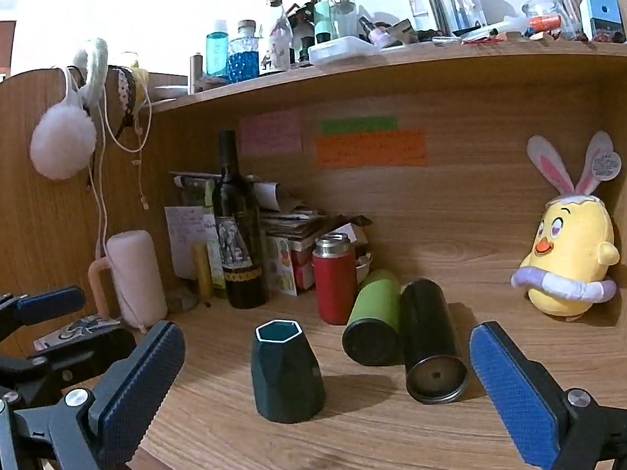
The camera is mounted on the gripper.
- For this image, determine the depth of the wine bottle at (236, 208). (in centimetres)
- 52.8 cm
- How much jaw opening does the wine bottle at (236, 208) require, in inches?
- 2.8 in
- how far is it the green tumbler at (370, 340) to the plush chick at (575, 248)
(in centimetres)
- 29.7 cm
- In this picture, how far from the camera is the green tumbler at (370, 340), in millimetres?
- 377 mm
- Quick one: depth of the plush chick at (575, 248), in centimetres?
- 36.0 cm
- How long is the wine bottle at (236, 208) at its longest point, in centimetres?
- 29.9 cm
